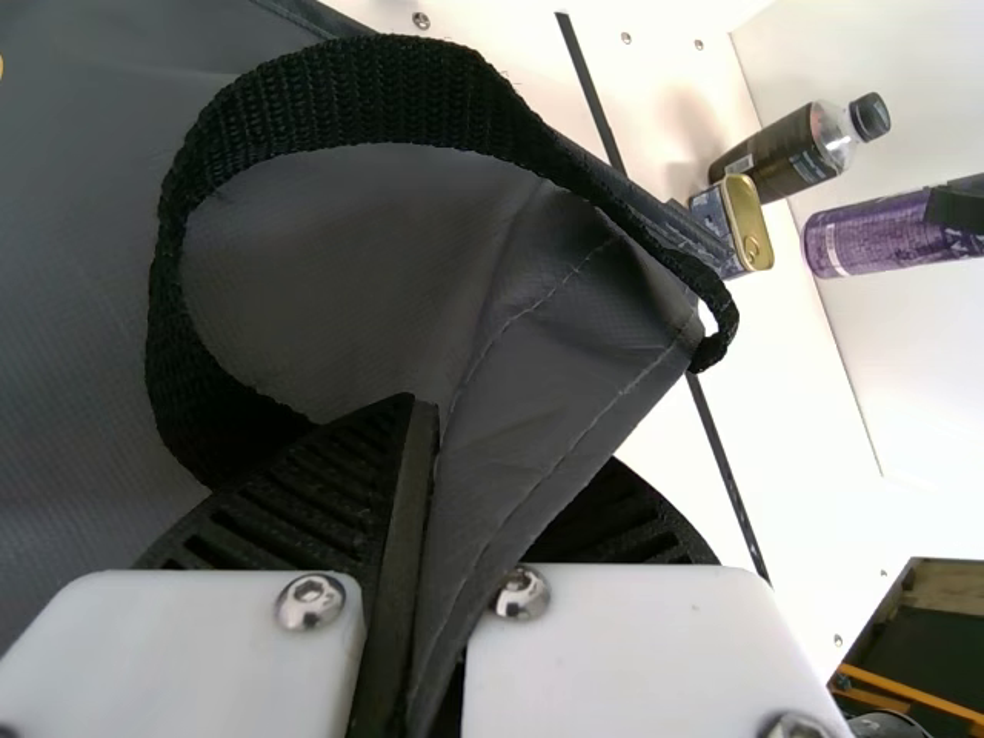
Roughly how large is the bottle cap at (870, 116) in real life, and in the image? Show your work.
Physical span ≈ 4.0 cm
Edge pixels: (861, 97), (880, 135)
Apparent span = √((880 − 861)² + (135 − 97)²) = 42 px
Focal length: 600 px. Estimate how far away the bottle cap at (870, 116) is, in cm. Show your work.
Distance = focal length × physical span ÷ apparent span = 600 × 4.0 ÷ 42 = 57.1 cm
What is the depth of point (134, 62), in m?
0.274
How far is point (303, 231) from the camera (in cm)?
28.8
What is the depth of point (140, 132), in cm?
26.2
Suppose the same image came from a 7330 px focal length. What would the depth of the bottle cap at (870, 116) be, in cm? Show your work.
Distance = focal length × physical span ÷ apparent span = 7330 × 4.0 ÷ 42 = 698.1 cm
